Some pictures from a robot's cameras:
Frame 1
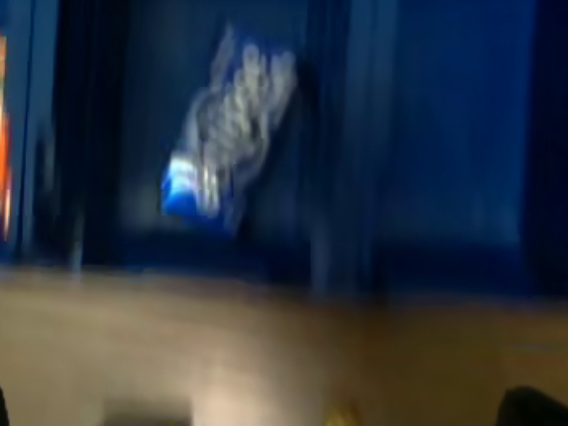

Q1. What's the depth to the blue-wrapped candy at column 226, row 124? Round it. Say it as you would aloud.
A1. eight inches

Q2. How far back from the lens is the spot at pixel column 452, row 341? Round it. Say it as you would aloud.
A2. ten inches

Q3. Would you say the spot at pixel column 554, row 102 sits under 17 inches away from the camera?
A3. yep

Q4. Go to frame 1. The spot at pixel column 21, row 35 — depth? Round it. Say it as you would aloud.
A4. six inches

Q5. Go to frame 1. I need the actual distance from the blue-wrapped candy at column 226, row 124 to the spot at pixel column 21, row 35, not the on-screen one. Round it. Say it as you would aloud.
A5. three inches

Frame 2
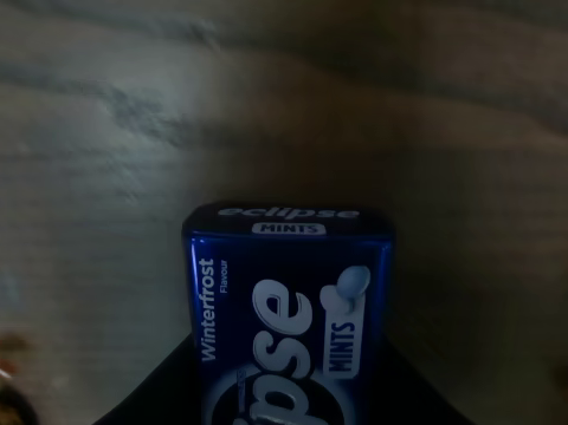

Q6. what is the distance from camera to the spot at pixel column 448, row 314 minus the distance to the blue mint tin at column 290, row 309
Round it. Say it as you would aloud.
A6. one inch

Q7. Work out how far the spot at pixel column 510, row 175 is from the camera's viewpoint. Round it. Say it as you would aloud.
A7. three inches

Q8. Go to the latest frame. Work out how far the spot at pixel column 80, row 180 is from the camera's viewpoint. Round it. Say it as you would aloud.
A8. three inches

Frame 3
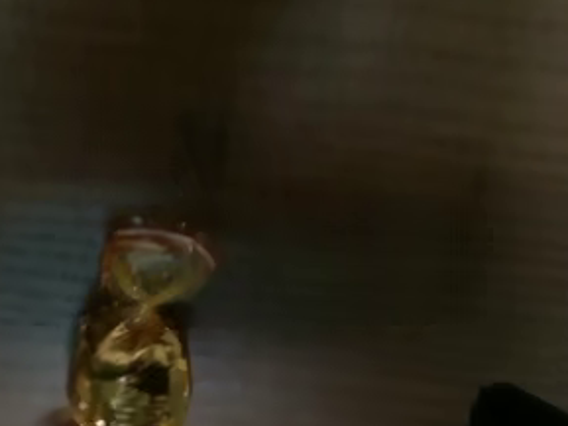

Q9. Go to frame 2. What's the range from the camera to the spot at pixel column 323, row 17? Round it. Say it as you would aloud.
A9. three inches

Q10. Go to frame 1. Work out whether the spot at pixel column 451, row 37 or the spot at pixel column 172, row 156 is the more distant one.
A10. the spot at pixel column 451, row 37

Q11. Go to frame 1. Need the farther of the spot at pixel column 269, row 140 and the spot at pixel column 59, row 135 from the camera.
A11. the spot at pixel column 269, row 140

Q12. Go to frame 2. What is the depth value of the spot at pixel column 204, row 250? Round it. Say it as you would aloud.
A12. three inches

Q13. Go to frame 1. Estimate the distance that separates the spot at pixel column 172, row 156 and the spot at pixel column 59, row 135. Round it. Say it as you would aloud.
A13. two inches

